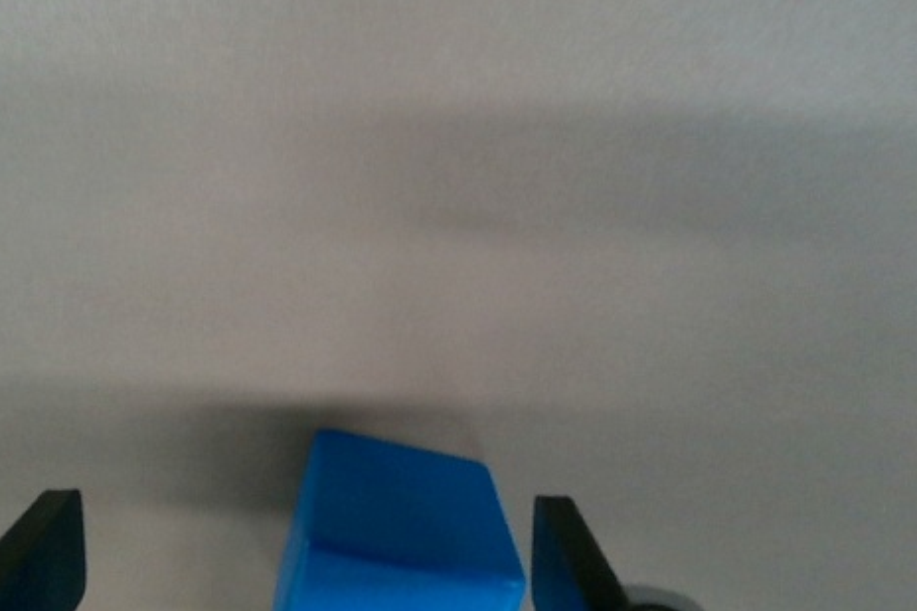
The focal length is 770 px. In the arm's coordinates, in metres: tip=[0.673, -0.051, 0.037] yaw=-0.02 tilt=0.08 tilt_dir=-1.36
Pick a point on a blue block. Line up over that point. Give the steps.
Blue block: at (390, 578)
Going straight down, the gripper lands at: (316, 506)
Error right in the image ≈ 0.015 m
Error up in the image ≈ -0.011 m
Image right, in the arm's axes = (cos(yaw), sin(yaw)) = (cos(-0.02), sin(-0.02)) = (1.000, -0.020)
Image up, in the arm's axes = (-sin(yaw), cos(yaw)) = (0.020, 1.000)
Move = error right × image right + error up × image up = 0.015 × (1.000, -0.020) + (-0.011) × (0.020, 1.000) = (0.015, -0.011) m
New position = tip + move = (0.673, -0.051) + (0.015, -0.011) = (0.688, -0.062) m
Distance to move = √(0.015² + (-0.011)²) = 0.019 m
Lined up before the move (within 0.02 m)? 0.019 < 0.02, so yes
